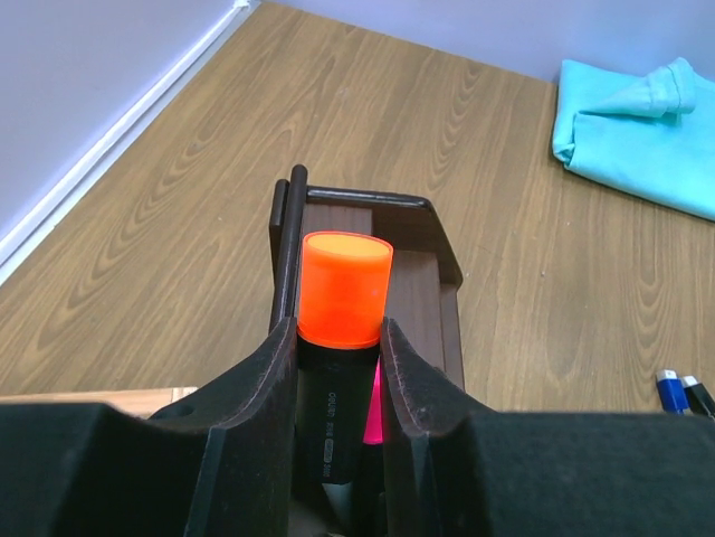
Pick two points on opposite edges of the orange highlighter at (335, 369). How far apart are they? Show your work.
True span ~ 8.2 cm
Edge pixels: (324, 481), (349, 234)
Apparent span = sqrt((349 - 324)**2 + (481 - 234)**2) = 248 px
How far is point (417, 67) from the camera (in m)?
0.527
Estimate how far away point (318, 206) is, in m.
0.249
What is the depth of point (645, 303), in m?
0.383
